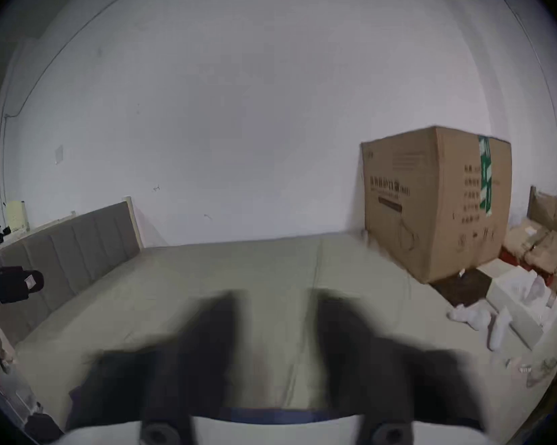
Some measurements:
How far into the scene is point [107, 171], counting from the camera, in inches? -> 39.5 in
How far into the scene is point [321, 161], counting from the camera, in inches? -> 38.5 in
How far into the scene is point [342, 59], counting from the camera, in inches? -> 30.8 in
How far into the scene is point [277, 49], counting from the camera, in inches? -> 30.7 in
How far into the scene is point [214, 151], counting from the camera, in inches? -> 38.3 in
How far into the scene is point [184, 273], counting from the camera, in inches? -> 30.1 in
